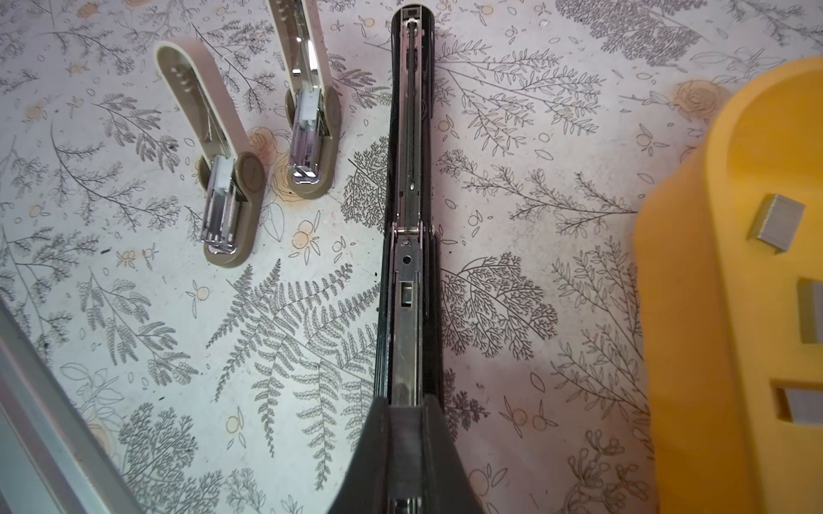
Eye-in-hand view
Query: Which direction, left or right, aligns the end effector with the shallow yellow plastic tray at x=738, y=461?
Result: Right, I think.
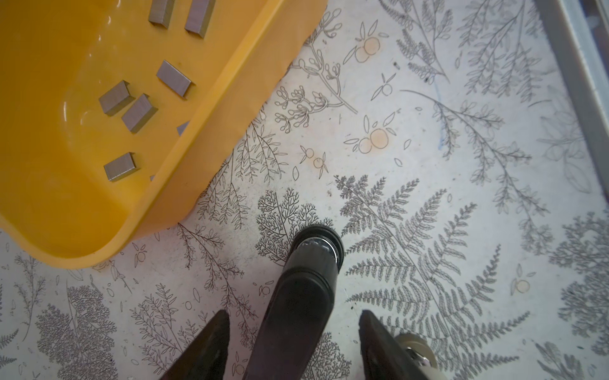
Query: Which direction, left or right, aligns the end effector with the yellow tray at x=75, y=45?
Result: Left, I think.
